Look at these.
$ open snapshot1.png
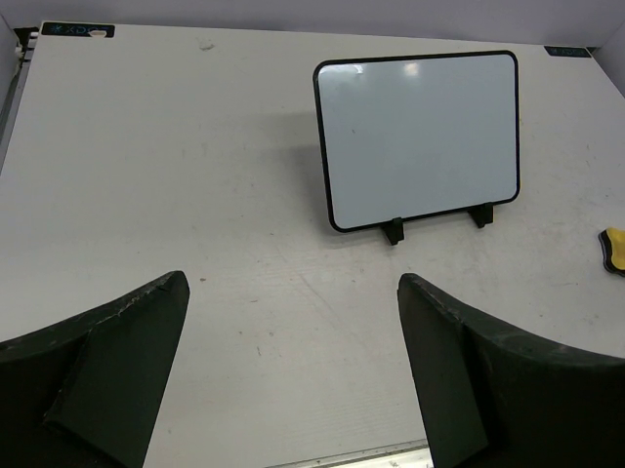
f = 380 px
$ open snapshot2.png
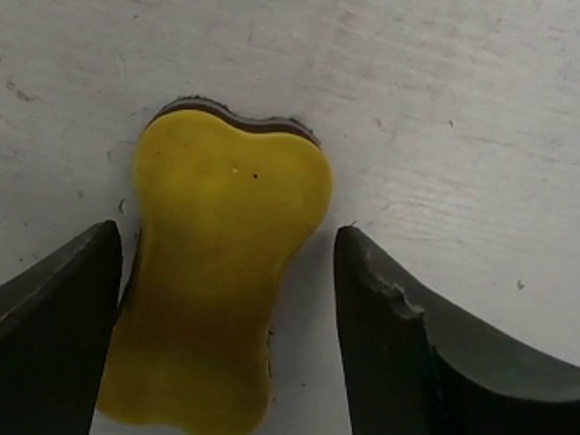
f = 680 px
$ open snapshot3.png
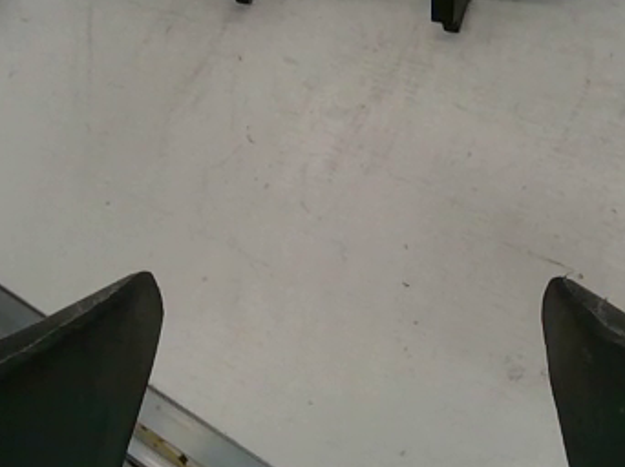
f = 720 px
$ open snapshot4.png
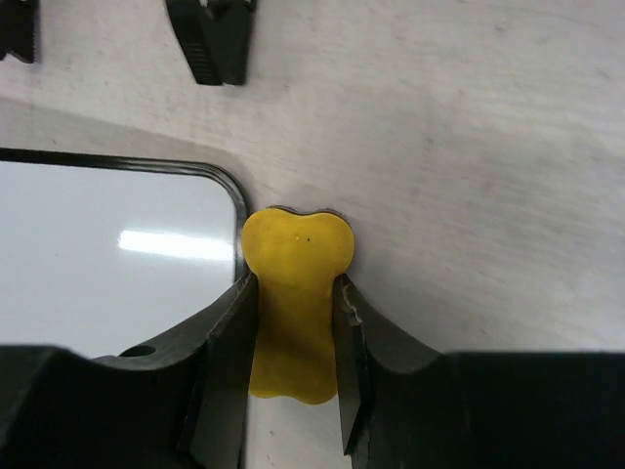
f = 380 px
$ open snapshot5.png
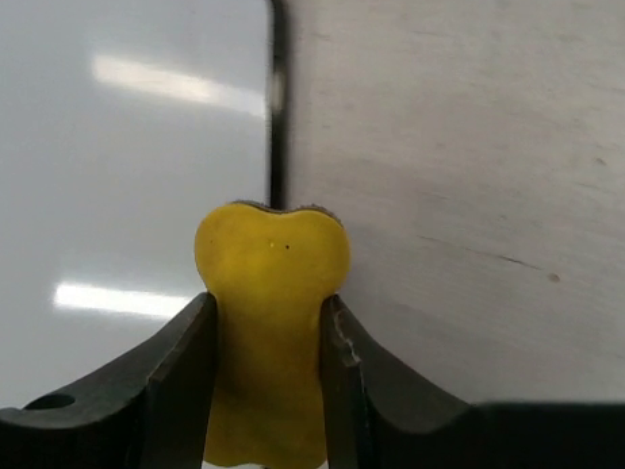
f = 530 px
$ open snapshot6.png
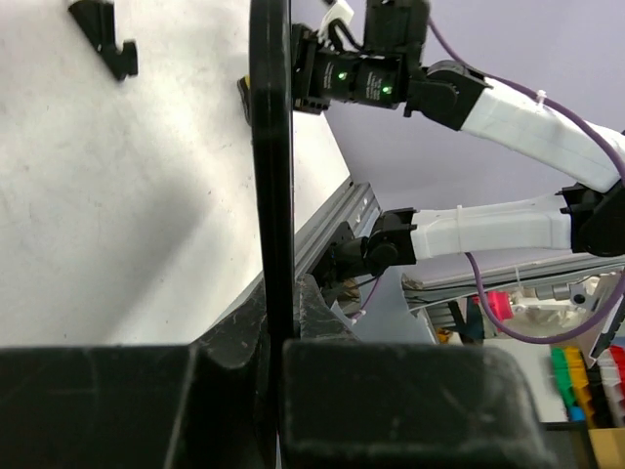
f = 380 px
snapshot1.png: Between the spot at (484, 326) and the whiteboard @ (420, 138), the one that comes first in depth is the spot at (484, 326).
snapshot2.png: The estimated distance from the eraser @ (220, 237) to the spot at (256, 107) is 3.1 cm.
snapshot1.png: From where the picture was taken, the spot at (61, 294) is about 43.1 cm away.
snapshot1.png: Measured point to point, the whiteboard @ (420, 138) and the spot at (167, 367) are 45.8 cm apart.
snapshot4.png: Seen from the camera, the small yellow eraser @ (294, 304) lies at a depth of 13.6 cm.
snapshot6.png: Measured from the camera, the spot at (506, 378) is 3.3 cm away.
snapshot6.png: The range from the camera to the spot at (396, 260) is 56.1 cm.
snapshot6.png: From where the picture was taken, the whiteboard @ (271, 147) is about 6.0 cm away.
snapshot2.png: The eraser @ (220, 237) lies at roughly 13.7 cm from the camera.
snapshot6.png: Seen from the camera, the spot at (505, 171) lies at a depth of 76.2 cm.
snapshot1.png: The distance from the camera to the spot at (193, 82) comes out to 61.9 cm.
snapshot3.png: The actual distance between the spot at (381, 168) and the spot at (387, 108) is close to 3.5 cm.
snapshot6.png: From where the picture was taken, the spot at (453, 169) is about 79.6 cm away.
